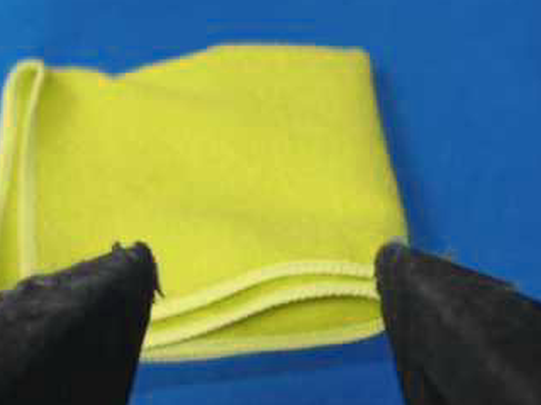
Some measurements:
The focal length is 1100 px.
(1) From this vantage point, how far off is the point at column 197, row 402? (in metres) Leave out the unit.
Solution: 0.361
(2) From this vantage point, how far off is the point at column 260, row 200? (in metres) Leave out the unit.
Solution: 0.406
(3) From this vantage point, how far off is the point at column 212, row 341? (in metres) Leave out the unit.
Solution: 0.367
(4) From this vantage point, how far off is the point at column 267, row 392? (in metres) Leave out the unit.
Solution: 0.362
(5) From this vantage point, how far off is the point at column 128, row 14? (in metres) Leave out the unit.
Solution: 0.519
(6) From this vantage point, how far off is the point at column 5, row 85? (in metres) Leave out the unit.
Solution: 0.454
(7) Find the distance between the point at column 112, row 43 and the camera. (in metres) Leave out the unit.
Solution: 0.504
